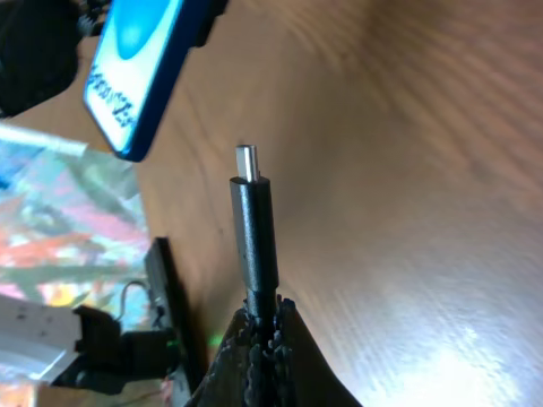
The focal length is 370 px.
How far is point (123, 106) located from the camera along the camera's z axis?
0.118m

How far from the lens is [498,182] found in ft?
0.797

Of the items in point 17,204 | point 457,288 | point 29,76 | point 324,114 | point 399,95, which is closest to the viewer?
point 29,76

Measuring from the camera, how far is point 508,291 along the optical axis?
0.228m

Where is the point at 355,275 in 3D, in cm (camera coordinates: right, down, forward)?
(7.1, 6.1, 31.7)

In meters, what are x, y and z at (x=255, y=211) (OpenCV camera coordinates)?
(-0.004, 0.002, 0.087)

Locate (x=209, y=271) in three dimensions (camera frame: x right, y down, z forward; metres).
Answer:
(-0.086, 0.095, 0.505)

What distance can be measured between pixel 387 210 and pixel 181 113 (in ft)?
1.643

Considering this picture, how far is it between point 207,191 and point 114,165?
533mm

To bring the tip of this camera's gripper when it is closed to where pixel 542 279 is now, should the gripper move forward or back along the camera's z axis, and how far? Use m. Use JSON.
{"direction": "forward", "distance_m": 0.121}

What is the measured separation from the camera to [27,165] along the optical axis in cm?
89.6

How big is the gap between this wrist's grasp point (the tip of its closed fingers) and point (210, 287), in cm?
41.6

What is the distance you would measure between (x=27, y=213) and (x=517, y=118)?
1.081 metres

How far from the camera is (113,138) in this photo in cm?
12.0

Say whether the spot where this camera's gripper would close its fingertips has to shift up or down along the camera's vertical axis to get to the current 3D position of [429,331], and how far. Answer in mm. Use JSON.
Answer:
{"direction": "down", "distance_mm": 55}

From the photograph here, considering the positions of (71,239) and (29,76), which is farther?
(71,239)

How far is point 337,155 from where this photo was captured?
35.8cm

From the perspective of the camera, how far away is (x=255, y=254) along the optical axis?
87mm

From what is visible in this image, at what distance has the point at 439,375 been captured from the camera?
0.819 ft

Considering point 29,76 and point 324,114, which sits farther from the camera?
point 324,114

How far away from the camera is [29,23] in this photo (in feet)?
0.651

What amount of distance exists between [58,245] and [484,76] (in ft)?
3.642

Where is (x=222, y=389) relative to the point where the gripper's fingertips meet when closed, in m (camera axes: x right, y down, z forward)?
(-0.004, -0.003, -0.033)

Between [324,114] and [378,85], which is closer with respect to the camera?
[378,85]

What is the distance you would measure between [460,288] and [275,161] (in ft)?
0.803

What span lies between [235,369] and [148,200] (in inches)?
28.46

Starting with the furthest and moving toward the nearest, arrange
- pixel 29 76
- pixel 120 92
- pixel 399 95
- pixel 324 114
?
pixel 324 114 > pixel 399 95 > pixel 29 76 > pixel 120 92
